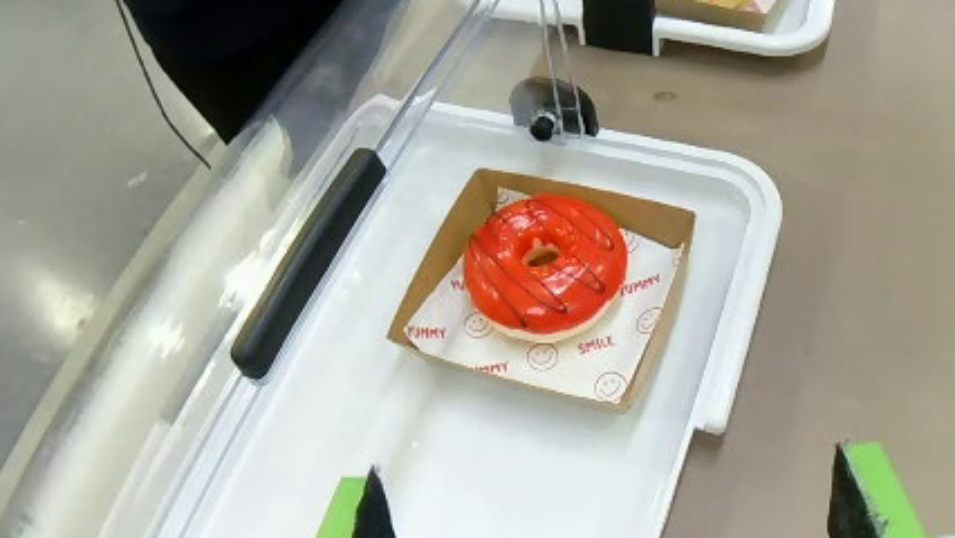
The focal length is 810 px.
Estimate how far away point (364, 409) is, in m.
0.441
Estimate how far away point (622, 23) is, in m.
0.587
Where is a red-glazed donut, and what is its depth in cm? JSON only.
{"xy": [543, 263], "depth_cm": 45.9}
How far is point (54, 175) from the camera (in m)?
1.927
